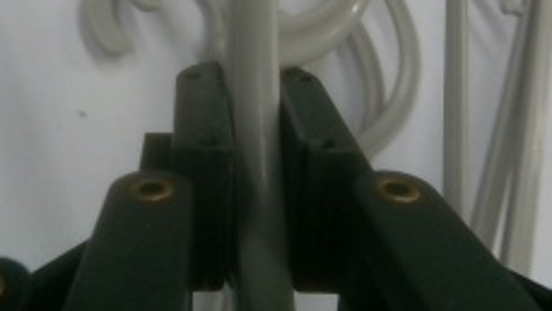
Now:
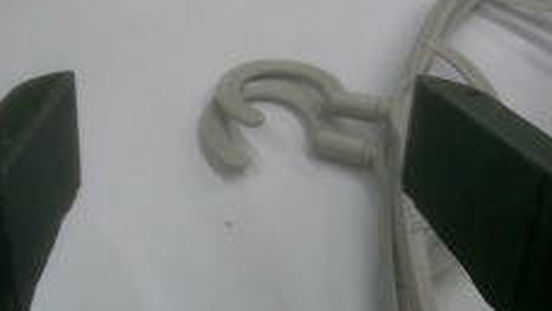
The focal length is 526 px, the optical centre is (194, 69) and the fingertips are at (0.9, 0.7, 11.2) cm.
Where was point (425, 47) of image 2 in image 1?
out of view
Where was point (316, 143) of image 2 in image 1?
[212, 46]
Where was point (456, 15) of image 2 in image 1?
out of view
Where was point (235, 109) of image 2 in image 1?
out of view
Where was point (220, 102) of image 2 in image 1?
out of view
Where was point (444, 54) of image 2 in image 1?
out of view
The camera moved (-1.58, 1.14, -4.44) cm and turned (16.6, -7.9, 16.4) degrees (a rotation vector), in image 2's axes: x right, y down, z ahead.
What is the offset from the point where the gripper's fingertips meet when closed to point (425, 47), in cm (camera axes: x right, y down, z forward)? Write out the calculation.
Same point in image 1: out of view, so can't triangulate
Depth: about 28.9 cm
Right of the camera = (x - centre x) * depth / focal length = (425 - 194) * 28.9 / 526 = 12.7 cm
Down from the camera = (y - centre y) * depth / focal length = (47 - 69) * 28.9 / 526 = -1.2 cm
From the fingertips = (right, down, depth) - fingertips = (12.7, -1.2, 28.9) - (0.9, 0.7, 11.2) = (11.8, -1.9, 17.7) cm
Would closing now pinch that exact spot? no
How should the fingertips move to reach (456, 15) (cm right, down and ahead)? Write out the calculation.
Same point in image 1: out of view, so can't triangulate
Depth: about 32.4 cm
Right of the camera: about 16.3 cm
Down from the camera: about -3.3 cm
From the fingertips = (right, down, depth) - fingertips = (16.3, -3.3, 32.4) - (0.9, 0.7, 11.2) = (15.4, -4.0, 21.2) cm
Would closing now pinch that exact spot? no
